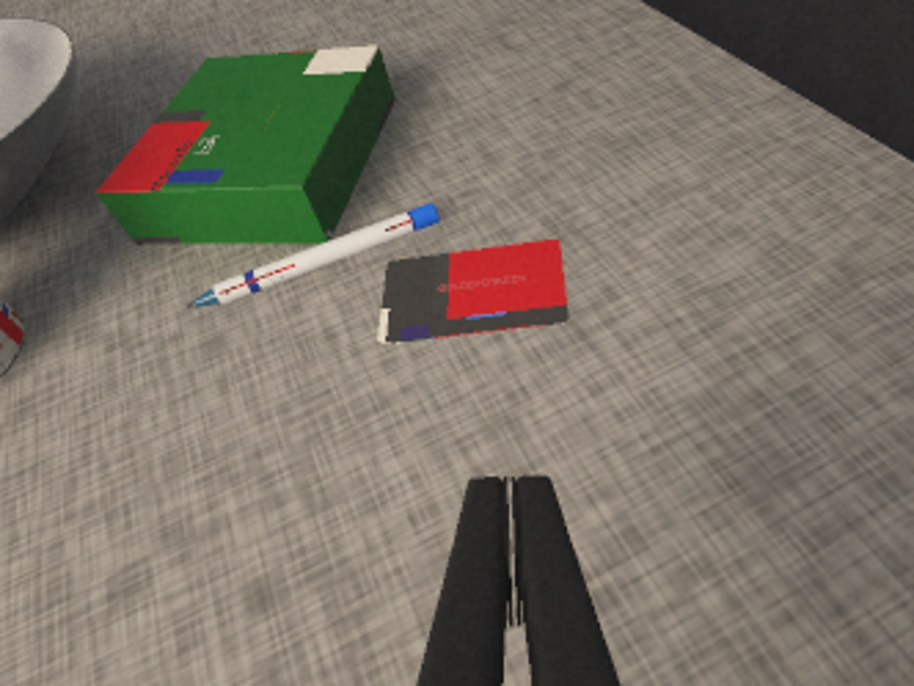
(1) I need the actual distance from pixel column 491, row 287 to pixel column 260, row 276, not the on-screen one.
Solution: About 0.12m.
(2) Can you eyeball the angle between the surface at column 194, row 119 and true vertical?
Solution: About 90 degrees.
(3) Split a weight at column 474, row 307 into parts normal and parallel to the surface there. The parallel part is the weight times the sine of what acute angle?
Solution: About 0 degrees.
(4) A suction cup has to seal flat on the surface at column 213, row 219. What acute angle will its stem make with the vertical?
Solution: About 90 degrees.
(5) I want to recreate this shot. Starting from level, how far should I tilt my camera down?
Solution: About 48 degrees.
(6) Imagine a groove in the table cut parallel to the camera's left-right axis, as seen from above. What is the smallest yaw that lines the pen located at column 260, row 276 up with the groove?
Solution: About 19 degrees.
